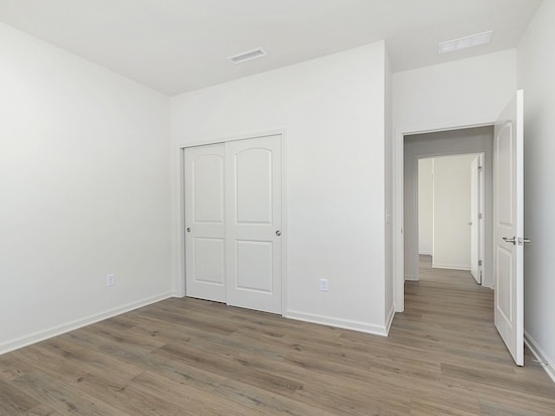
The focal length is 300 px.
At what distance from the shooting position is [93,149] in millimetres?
3123

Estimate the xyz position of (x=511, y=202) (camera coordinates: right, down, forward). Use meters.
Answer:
(1.81, -0.04, 2.40)

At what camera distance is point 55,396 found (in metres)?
1.86

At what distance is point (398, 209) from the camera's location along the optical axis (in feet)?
11.4

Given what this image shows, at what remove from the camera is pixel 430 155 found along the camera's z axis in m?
4.83

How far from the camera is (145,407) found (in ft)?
5.81

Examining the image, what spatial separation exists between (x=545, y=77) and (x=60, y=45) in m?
4.13

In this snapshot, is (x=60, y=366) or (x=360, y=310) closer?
(x=60, y=366)

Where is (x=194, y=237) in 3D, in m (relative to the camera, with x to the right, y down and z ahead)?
(-1.12, 0.39, 4.02)

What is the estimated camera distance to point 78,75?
9.77 ft

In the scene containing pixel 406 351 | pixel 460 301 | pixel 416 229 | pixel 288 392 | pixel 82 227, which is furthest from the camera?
pixel 416 229

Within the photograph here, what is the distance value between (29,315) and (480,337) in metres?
4.02

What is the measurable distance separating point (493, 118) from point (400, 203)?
4.01ft

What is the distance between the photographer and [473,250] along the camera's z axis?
17.8 ft

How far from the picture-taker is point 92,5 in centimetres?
225

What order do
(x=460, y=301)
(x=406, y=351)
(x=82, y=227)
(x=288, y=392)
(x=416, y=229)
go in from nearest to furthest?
(x=288, y=392) → (x=406, y=351) → (x=82, y=227) → (x=460, y=301) → (x=416, y=229)

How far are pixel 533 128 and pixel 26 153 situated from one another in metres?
4.31

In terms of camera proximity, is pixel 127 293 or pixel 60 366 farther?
pixel 127 293

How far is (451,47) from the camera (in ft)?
9.84

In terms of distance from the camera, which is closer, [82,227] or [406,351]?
[406,351]

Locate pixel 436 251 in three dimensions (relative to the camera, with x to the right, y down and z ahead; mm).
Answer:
(3258, 888, 6314)

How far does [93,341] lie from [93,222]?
1187 mm

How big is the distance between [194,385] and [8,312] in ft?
5.83
